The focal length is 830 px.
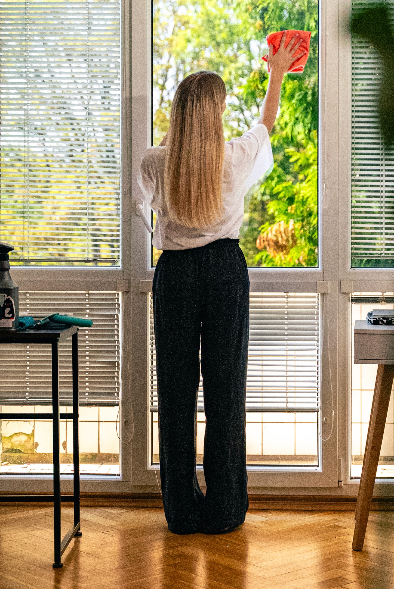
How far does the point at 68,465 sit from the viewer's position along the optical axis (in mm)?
3504

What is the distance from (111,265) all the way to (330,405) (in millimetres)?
1072

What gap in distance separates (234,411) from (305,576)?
651 millimetres

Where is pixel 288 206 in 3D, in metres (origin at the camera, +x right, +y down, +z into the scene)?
(0.38, -0.36, 3.41)

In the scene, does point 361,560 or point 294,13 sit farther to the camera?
point 294,13

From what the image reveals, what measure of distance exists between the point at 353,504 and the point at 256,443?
47 cm

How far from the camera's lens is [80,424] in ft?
11.5

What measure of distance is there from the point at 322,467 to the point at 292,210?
1063 mm

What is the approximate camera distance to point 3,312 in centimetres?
280

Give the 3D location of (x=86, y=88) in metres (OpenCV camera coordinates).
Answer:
(-0.45, -0.85, 3.39)

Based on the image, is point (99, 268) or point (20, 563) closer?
point (20, 563)

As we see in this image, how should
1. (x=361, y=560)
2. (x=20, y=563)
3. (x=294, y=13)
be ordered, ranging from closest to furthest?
(x=361, y=560), (x=20, y=563), (x=294, y=13)

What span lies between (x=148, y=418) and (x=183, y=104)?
131 centimetres

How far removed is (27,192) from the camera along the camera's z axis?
345 centimetres

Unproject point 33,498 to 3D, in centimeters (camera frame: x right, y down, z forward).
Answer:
(-55, 69, 285)

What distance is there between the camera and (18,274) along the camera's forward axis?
346cm

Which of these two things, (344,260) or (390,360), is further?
(344,260)

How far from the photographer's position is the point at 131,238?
3.44 meters

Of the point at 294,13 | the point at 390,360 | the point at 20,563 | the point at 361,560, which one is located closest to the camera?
the point at 390,360

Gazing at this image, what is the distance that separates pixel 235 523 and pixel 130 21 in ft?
6.68

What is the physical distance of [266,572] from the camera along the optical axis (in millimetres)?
2709

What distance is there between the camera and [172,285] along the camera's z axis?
120 inches

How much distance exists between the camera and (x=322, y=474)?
343 cm
